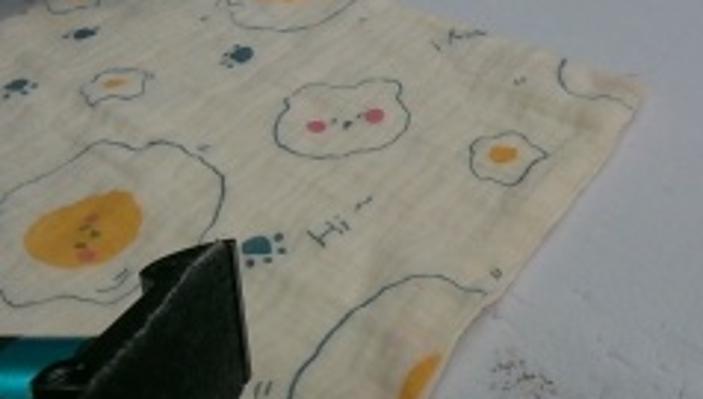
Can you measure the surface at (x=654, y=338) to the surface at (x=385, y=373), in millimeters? roughly 75 millimeters
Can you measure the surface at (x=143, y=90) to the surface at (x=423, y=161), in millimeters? roughly 131 millimeters
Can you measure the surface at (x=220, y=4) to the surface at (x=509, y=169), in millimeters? roughly 191 millimeters
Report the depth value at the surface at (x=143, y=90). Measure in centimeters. Looks like 29.0 centimeters.
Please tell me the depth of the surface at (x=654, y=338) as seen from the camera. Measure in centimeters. Somewhere near 16.6 centimeters.
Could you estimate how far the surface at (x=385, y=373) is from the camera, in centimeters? I'd say 17.0 centimeters.
